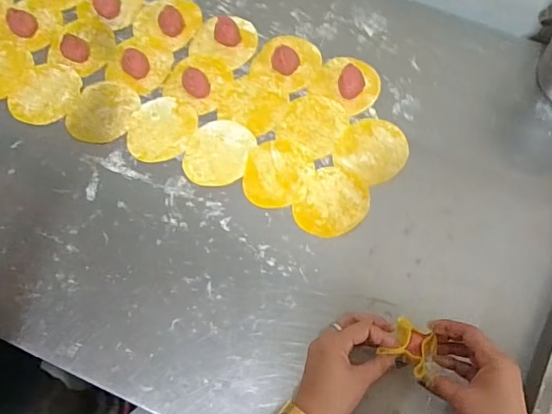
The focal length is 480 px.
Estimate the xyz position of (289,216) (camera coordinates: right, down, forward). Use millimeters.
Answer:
(19, 14, 564)

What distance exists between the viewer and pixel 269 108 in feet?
2.04

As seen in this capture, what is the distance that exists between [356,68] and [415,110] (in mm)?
89

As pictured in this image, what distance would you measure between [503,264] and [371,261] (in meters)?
0.15

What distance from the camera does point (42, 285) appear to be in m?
0.56

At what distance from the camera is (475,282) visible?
20.28 inches

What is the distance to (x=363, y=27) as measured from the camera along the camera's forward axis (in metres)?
0.66

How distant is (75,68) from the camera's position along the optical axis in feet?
2.19

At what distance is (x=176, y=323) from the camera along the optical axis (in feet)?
1.75

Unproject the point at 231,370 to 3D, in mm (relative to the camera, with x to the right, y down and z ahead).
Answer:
(-46, 176, 508)

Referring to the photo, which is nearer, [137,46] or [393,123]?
[393,123]

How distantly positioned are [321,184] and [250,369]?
228 mm

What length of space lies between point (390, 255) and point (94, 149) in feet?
1.25

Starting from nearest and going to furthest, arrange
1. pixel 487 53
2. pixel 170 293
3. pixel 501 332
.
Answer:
pixel 501 332 < pixel 170 293 < pixel 487 53

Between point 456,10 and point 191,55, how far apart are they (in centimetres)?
35.5

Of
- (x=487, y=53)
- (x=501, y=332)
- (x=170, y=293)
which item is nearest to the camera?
(x=501, y=332)

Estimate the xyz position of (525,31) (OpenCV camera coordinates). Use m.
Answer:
(0.332, -0.230, 0.636)

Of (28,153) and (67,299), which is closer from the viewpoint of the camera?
(67,299)

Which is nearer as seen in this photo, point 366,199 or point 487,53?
point 366,199

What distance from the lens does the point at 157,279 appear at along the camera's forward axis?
0.56 metres

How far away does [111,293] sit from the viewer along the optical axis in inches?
21.85

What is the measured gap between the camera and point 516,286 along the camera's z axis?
512mm

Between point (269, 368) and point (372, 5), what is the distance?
492mm
